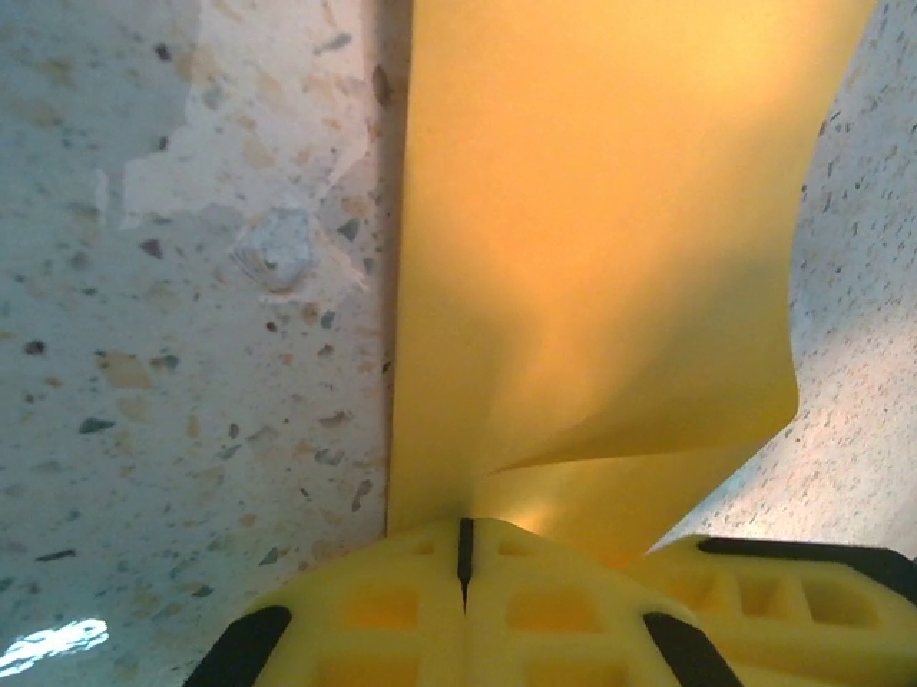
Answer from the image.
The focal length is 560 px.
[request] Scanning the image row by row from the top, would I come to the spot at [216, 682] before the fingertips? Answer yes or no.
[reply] No.
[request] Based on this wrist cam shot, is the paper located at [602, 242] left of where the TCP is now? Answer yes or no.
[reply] no
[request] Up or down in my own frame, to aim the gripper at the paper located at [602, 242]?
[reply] Up.
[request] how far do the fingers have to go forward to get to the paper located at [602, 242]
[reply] Approximately 1.7 centimeters.
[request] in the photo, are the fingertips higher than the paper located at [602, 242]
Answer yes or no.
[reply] No.
